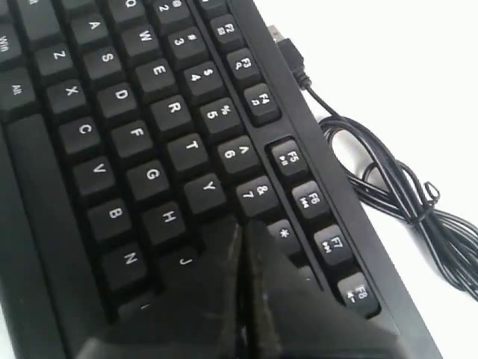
Where does the keyboard near (134, 134) sit relative to the end effector, in its frame, along all three axes?
A. left by 1.7 inches / down by 1.3 inches / forward by 1.8 inches B. right by 1.7 inches / down by 1.3 inches / forward by 1.8 inches C. left by 1.7 inches / up by 1.3 inches / forward by 1.8 inches D. right by 1.7 inches / up by 1.3 inches / forward by 1.8 inches
C
